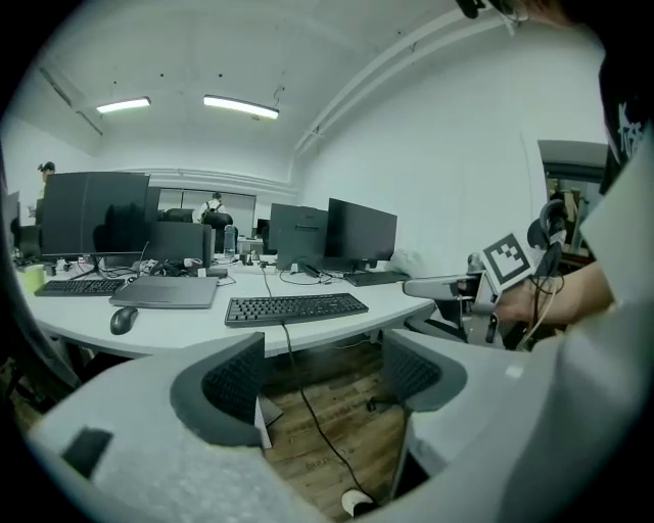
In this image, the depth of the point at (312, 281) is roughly 805 millimetres.
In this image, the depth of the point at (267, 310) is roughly 408 millimetres.
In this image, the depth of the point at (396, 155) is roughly 1402 millimetres.
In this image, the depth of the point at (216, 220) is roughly 1492 millimetres.
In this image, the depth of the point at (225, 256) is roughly 1083 millimetres.
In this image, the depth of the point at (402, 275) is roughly 1050 millimetres.
